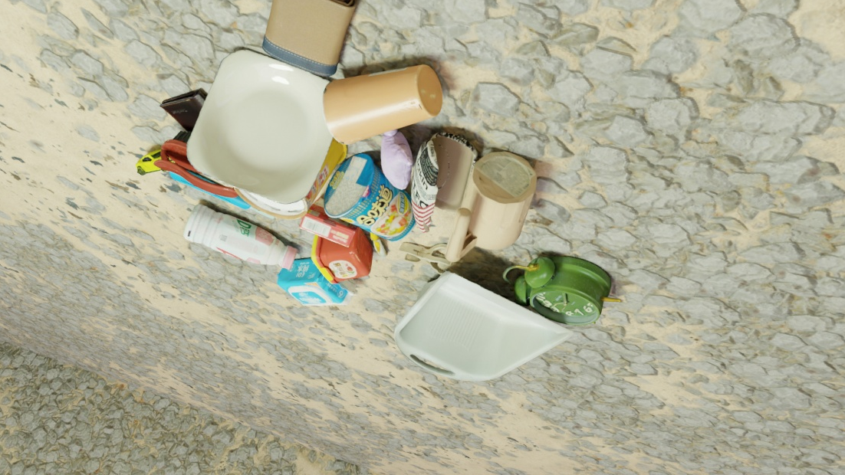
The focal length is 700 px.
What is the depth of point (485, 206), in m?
0.827
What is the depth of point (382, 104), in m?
0.762
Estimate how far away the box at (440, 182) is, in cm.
90.4
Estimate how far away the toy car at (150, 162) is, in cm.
112.1
